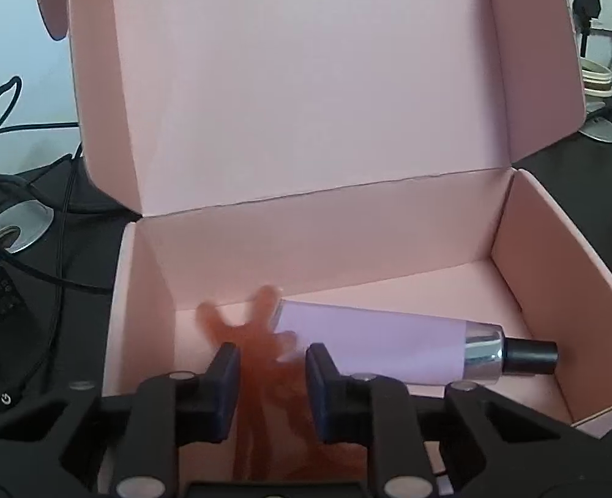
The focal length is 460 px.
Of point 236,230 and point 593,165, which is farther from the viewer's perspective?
point 593,165

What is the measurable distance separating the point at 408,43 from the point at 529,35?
52mm

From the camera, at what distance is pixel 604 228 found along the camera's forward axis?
247 millimetres

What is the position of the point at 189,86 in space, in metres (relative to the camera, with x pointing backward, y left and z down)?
(-0.166, 0.044, -0.063)

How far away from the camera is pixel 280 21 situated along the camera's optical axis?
0.16 m

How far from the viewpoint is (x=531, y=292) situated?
19.0cm

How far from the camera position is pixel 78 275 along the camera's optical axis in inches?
9.34

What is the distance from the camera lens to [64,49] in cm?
30.2

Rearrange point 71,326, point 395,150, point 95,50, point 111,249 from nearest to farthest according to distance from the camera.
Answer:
point 95,50
point 395,150
point 71,326
point 111,249

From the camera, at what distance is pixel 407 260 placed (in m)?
0.22

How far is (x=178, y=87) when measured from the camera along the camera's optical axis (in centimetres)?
16.5

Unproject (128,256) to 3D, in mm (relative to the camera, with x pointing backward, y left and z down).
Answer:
(-157, 64, 3)

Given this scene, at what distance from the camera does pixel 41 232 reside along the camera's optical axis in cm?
26.4

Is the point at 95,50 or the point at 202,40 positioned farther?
the point at 202,40

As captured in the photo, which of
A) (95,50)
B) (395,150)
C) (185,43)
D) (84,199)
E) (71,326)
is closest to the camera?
(95,50)

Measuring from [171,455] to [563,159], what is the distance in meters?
0.34

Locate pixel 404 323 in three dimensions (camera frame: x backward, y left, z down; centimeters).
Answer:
(-18.0, -4.0, 3.0)

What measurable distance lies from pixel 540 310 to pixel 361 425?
0.13 metres

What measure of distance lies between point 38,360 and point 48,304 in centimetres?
4.4

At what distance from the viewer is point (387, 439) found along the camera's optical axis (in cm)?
7.5

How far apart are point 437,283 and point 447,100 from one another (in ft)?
0.29

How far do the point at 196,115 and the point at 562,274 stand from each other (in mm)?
159

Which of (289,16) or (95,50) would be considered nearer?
(95,50)
